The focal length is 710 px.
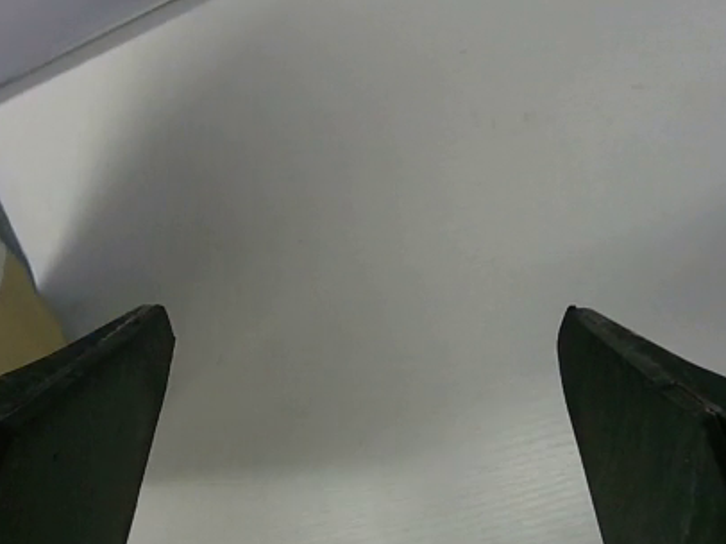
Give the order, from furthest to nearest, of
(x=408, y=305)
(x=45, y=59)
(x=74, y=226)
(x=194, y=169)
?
(x=45, y=59)
(x=74, y=226)
(x=194, y=169)
(x=408, y=305)

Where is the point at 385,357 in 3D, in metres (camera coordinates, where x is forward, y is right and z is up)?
(0.425, 0.013, -0.050)

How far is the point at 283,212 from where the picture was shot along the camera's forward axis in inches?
19.45

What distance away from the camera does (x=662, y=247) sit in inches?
14.86

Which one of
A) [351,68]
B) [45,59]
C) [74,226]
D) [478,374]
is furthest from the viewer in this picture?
[45,59]

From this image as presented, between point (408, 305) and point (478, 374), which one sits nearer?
point (478, 374)

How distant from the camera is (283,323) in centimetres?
46.4

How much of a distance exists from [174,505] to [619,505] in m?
0.395

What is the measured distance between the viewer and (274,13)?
0.577 metres

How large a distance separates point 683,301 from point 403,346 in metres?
0.156

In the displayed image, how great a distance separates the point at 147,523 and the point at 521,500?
0.243m

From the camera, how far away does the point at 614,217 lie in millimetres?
394

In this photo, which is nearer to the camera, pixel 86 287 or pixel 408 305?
pixel 408 305

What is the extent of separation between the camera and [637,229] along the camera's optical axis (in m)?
0.386

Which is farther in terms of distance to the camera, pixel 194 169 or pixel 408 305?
pixel 194 169

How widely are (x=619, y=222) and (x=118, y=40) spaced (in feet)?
1.683

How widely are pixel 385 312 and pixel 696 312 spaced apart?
17.3 cm

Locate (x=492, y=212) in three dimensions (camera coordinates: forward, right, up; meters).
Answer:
(0.427, 0.079, 0.037)

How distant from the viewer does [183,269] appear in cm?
52.0

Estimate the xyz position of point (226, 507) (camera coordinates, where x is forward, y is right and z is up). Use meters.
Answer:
(0.441, -0.084, -0.144)

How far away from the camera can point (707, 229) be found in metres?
0.370

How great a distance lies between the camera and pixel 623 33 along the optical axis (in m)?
0.430

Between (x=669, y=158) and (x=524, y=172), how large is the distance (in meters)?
0.082
